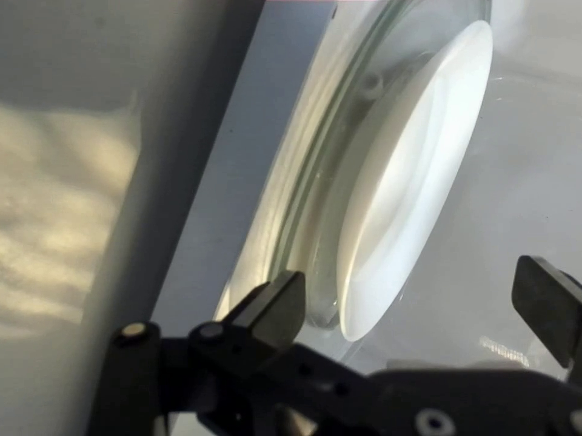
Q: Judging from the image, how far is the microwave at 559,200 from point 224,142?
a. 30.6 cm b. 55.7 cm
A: a.
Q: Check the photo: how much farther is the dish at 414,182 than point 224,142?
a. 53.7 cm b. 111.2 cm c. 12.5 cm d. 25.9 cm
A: c.
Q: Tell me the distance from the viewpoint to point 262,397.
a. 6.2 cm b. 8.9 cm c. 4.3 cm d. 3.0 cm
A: b.
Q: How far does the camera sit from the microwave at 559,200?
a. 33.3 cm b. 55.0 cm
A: a.
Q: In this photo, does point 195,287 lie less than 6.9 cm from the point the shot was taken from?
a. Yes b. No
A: b.
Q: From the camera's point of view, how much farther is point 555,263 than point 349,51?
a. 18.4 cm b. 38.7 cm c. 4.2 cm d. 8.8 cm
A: a.
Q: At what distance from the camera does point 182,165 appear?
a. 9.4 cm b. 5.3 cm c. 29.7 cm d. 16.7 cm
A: d.
